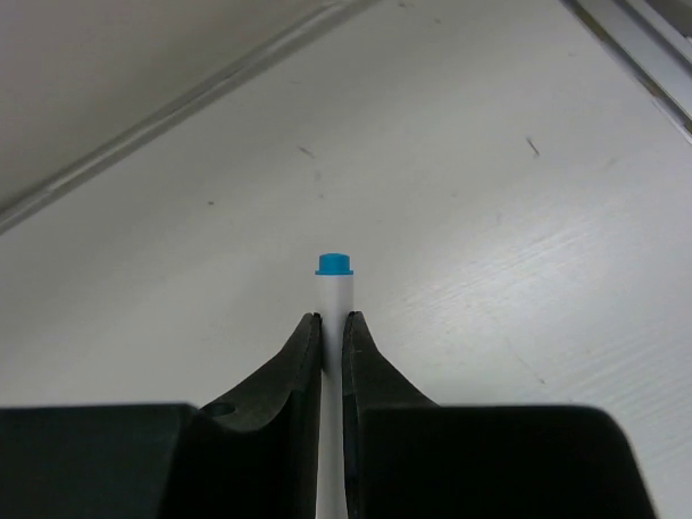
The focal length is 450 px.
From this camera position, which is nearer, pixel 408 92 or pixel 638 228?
pixel 638 228

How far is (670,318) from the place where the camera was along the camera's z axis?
0.967 ft

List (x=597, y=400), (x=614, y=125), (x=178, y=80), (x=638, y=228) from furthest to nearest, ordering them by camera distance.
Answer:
1. (x=178, y=80)
2. (x=614, y=125)
3. (x=638, y=228)
4. (x=597, y=400)

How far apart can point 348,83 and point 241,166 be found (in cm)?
13.2

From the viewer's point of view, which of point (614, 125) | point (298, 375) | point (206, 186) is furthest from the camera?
point (206, 186)

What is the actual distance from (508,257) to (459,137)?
0.11m

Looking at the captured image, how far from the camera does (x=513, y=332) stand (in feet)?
1.06

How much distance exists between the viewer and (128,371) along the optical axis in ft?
1.36

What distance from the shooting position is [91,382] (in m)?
0.42

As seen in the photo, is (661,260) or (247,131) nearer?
(661,260)

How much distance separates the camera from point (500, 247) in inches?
13.57

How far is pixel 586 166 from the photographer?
343 millimetres

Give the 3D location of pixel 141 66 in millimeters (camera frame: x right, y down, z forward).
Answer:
(-208, -196, 457)

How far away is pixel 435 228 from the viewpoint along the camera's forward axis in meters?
0.37

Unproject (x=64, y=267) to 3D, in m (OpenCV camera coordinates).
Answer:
(-0.301, 0.008, 0.480)

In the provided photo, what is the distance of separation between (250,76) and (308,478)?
48.2 cm

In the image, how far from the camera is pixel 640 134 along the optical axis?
1.110 ft

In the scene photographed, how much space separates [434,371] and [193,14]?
1.302 ft

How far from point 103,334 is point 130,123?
240 millimetres

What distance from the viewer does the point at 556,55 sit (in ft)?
1.25

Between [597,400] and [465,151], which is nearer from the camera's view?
[597,400]

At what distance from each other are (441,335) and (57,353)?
37.8 centimetres

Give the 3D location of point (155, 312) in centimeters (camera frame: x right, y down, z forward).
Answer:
(-18.0, 5.1, 42.5)
